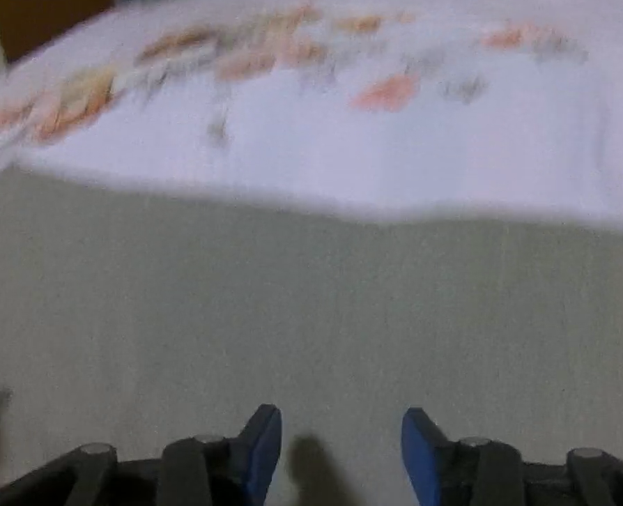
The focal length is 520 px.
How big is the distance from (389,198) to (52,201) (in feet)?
0.737

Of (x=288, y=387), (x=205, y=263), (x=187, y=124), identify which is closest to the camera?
(x=288, y=387)

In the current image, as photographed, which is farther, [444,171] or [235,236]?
[444,171]

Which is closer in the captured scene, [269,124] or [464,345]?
[464,345]

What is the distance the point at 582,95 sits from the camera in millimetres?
356

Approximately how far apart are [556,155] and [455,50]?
0.735 feet

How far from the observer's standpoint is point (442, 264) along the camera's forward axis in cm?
22.7

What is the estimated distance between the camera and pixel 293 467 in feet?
0.543

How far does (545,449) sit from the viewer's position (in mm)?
154

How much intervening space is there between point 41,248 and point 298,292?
174 mm

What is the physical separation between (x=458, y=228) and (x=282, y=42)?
0.434 m

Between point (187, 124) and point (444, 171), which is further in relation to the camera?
point (187, 124)

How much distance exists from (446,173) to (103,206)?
0.208 metres

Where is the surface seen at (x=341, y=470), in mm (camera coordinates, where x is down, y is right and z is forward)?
(72, 9, 162)

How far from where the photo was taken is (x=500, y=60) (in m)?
0.431

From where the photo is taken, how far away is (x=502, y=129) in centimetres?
32.9

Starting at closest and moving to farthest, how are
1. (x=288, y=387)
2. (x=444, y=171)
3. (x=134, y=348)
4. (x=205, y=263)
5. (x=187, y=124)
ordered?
(x=288, y=387)
(x=134, y=348)
(x=205, y=263)
(x=444, y=171)
(x=187, y=124)

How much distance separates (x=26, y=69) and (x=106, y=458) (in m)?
1.012

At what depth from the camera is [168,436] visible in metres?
0.182

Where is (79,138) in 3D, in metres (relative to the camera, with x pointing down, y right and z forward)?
(-0.115, -0.227, 0.467)

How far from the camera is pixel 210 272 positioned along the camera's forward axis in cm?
24.6

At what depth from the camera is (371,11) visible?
671 mm

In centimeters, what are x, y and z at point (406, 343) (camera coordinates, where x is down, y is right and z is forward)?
(3.5, 3.7, 19.8)
